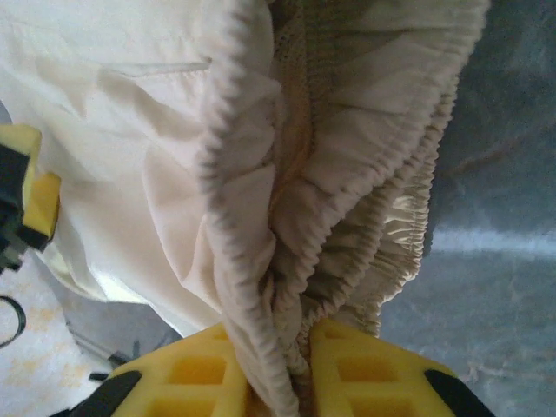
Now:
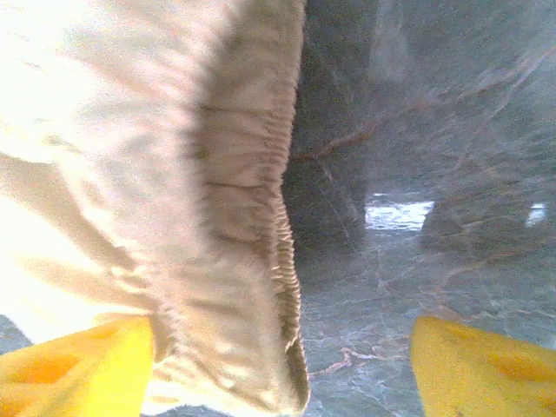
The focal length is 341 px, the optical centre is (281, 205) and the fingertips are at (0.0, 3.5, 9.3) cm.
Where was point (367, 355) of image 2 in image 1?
[496, 372]
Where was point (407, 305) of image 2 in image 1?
[544, 321]
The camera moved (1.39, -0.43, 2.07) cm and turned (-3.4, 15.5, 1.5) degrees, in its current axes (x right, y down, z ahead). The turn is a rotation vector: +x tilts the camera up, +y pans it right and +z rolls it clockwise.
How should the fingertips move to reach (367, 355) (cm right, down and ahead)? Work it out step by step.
Same point in image 1: (496, 372)
Lens distortion: small
With the camera's turn undone = (496, 372) rotated by (3.4, -15.5, -1.5) degrees = (383, 326)
Parallax in y = 326 − 355 = -29 px
Pixels from centre = 326 − 205 = 121 px
Depth = (focal length × move down − pixels from centre × move ahead) / parallax = (341 × (-0.43) − 121 × 2.07) / (-29) = (-146.63 − 250.47) / (-29) = -397.1 / (-29) = 13.7 cm
Right of the camera = (x − centre x) × depth / focal length = (367 − 281) × 13.7 / 341 = 3.5 cm
Down from the camera = (y − centre y) × depth / focal length = (355 − 205) × 13.7 / 341 = 6.0 cm
Offset = (right, down, depth) − fingertips = (3.5, 6.0, 13.7) − (0.0, 3.5, 9.3) = (3.5, 2.5, 4.4) cm
Between the fingers? no
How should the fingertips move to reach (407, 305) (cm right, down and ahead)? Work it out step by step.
Same point in image 1: (544, 321)
Lens distortion: small
With the camera's turn undone = (544, 321) rotated by (3.4, -15.5, -1.5) degrees = (419, 279)
Parallax in y = 279 − 305 = -26 px
Pixels from centre = 279 − 205 = 74 px
Depth = (focal length × move down − pixels from centre × move ahead) / parallax = (341 × (-0.43) − 74 × 2.07) / (-26) = (-146.63 − 153.18) / (-26) = -299.81 / (-26) = 11.5 cm
Right of the camera = (x − centre x) × depth / focal length = (407 − 281) × 11.5 / 341 = 4.2 cm
Down from the camera = (y − centre y) × depth / focal length = (305 − 205) × 11.5 / 341 = 3.4 cm
Offset = (right, down, depth) − fingertips = (4.2, 3.4, 11.5) − (0.0, 3.5, 9.3) = (4.2, -0.1, 2.2) cm
Between the fingers? no
